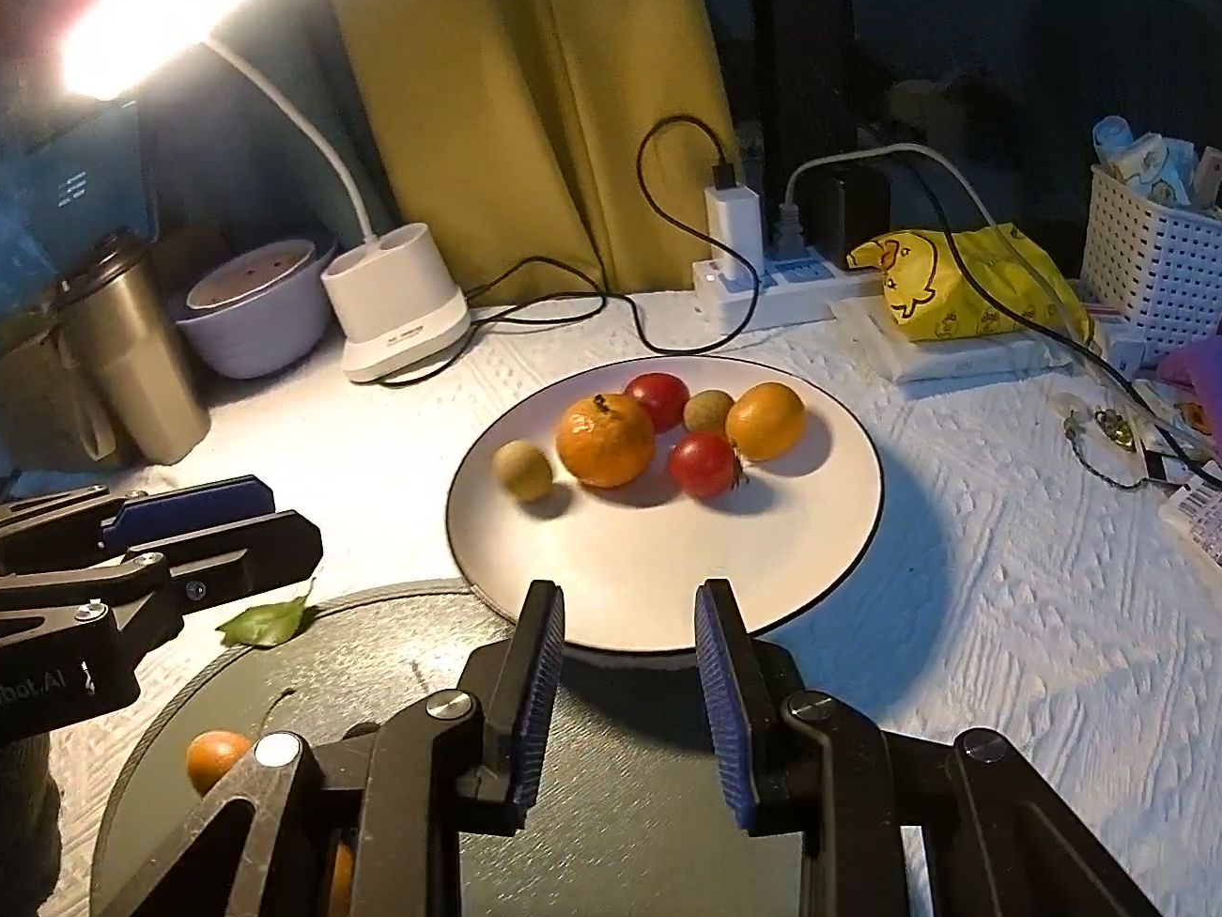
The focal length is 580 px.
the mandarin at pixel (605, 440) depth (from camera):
24.4 centimetres
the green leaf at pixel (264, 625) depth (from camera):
22.2 centimetres
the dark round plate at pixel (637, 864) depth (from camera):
13.9 centimetres
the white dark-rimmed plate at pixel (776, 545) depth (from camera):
22.4 centimetres
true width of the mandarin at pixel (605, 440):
4.3 centimetres
